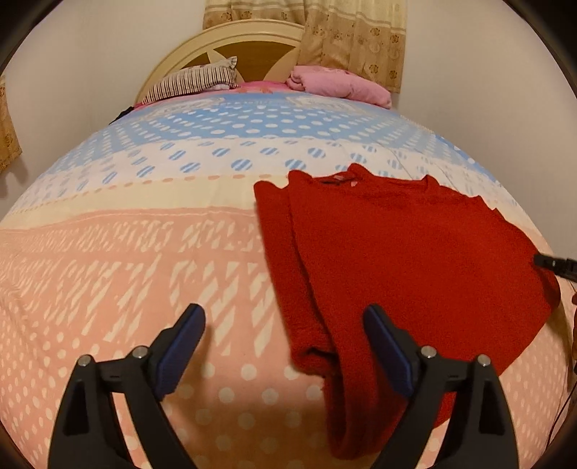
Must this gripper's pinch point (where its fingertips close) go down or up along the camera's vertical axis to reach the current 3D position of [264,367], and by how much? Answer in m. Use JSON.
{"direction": "down", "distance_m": 0.034}

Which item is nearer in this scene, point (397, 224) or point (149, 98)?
point (397, 224)

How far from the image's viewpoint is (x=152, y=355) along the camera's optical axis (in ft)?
0.21

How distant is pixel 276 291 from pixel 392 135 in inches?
22.54

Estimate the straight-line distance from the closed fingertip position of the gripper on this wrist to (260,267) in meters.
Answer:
0.04

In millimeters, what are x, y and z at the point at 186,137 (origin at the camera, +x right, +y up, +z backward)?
(-189, 219, -377)

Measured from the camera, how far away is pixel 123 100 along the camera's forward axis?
116.5cm

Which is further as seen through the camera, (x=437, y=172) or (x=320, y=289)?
(x=437, y=172)

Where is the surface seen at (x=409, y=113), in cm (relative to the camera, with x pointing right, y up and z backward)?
(111.9, 116.5, -142.7)

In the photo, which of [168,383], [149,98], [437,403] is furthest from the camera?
[149,98]

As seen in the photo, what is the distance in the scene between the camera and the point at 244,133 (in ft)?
1.29

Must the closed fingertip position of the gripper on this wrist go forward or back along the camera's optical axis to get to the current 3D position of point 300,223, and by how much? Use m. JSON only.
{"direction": "forward", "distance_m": 0.034}

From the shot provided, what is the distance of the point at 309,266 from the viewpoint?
0.455 feet

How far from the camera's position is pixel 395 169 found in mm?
323

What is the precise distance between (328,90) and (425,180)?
0.93 m

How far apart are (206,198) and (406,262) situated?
0.671ft

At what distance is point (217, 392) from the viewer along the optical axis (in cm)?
10.1

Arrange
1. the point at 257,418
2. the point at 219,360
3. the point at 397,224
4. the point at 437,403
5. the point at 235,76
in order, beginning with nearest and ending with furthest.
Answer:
the point at 437,403
the point at 257,418
the point at 219,360
the point at 397,224
the point at 235,76

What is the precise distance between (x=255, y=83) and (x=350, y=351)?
1528mm

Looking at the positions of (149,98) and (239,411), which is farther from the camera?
(149,98)

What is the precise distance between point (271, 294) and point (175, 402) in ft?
0.32

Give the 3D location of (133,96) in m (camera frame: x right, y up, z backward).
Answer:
(-1.170, 1.200, -1.166)

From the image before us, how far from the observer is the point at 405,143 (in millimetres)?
454

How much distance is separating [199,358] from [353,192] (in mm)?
210

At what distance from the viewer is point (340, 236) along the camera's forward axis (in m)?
0.16

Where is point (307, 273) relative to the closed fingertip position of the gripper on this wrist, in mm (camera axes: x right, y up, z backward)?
(17, 18, -10)

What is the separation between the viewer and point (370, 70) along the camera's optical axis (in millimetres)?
1148
